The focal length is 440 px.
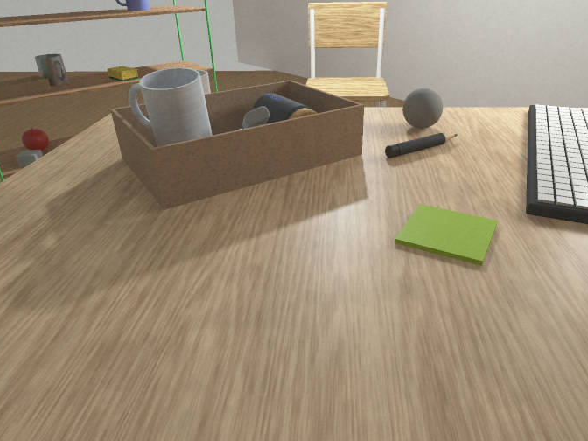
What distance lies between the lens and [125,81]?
1.615 meters

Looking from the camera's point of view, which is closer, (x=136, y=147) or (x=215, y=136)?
(x=215, y=136)

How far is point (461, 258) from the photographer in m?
0.413

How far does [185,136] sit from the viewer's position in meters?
0.580

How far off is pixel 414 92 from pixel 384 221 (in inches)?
13.43

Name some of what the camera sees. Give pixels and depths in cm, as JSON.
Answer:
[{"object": "tile", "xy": [448, 234], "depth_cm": 44.6}, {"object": "mug", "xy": [172, 105], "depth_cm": 55.2}, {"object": "marker", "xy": [417, 144], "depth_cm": 64.9}, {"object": "plug", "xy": [255, 117], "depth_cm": 59.9}]

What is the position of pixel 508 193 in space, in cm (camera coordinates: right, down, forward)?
(26.3, -3.3, 53.0)

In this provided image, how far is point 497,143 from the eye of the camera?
682 mm

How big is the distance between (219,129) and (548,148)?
1.642ft

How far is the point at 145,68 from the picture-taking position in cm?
182.3

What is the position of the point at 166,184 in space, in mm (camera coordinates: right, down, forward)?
(-146, -42, 514)

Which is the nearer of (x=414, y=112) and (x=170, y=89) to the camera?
(x=170, y=89)

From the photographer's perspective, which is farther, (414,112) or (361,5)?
(361,5)

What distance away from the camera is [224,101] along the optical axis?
2.353 ft

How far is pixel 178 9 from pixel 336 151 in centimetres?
134.4

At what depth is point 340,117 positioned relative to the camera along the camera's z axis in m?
0.608

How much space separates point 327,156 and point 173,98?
0.218m

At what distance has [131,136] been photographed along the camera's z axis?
56.4cm
